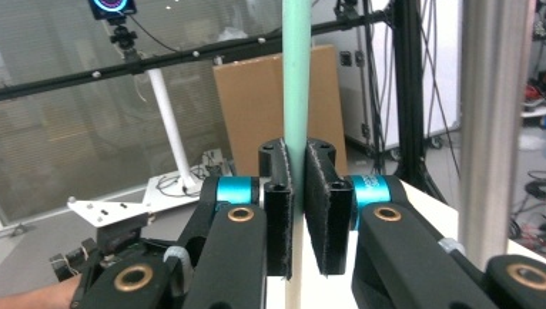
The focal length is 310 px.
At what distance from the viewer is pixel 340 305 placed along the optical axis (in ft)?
1.38

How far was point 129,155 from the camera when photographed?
8.701 feet

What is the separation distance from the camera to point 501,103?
0.379 feet

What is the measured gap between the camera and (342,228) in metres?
0.08

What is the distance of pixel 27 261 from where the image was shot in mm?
2001

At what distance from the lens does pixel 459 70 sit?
8.255 ft

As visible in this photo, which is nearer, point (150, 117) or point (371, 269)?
point (371, 269)

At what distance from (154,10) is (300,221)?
102.26 inches

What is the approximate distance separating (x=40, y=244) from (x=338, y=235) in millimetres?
2791

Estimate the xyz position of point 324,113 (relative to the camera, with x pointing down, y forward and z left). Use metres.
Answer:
(-0.286, 2.157, -0.352)

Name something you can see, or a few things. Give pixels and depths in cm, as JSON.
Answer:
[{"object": "teal handle", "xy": [295, 69], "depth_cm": 9.0}]

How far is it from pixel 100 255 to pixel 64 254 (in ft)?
7.02

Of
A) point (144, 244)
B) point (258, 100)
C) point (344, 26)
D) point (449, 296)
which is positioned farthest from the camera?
point (258, 100)

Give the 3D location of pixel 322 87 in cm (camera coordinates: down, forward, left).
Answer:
(-45.1, 209.6, -33.3)

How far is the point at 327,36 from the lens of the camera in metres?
2.52

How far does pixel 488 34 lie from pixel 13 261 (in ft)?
9.09

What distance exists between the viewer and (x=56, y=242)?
7.094 feet

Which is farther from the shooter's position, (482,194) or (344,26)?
(344,26)
